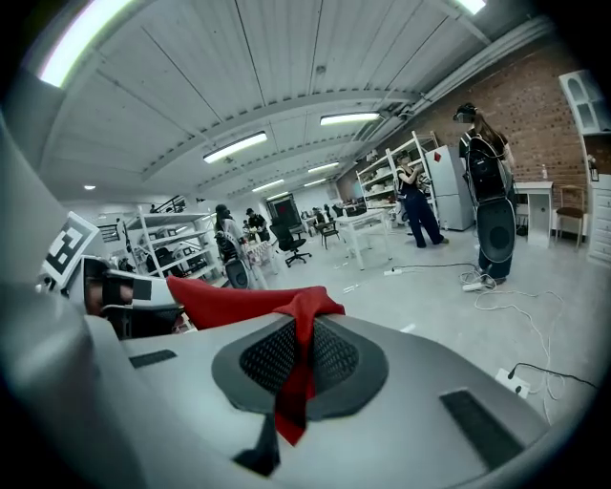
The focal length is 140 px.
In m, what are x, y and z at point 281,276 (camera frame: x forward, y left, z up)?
(2.717, 0.513, -0.633)

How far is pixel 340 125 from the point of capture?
275.0 cm

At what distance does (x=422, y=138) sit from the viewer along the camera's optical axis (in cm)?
191.0

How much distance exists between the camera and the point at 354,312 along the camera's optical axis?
1.237 meters

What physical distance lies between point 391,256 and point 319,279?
1.168 metres

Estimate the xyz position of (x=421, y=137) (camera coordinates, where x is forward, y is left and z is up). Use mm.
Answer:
(1910, -2149, 2019)

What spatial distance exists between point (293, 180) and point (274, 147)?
1.707 metres

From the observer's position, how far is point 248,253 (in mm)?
2101

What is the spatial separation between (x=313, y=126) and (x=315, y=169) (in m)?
1.928

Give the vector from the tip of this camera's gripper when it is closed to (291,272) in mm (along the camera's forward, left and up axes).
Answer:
(2643, 304, -508)

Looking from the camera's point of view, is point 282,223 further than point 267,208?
No

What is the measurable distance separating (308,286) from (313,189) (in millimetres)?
3789

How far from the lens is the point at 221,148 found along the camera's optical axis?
184.5cm

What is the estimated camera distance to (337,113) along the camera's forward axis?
86.36 inches

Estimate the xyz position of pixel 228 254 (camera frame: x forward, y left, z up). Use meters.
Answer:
(1.769, 1.051, -0.142)

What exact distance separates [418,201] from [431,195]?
3.055 feet

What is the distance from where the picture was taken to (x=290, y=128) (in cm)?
244.4

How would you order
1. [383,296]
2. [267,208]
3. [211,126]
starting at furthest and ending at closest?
[267,208] → [211,126] → [383,296]

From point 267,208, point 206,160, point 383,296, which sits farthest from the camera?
point 267,208

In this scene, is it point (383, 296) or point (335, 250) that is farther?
point (335, 250)

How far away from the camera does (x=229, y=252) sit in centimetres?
176.8

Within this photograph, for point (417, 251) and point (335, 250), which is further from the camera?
point (335, 250)

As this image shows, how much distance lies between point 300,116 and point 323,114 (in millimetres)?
542

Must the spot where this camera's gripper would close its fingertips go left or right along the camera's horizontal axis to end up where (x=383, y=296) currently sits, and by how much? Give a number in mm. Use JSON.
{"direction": "right", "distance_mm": 763}

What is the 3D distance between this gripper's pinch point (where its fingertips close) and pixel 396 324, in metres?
1.219

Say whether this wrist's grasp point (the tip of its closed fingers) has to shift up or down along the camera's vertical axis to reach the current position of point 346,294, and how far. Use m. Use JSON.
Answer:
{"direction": "down", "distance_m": 0.523}

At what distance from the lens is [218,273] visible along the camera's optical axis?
131.70 inches
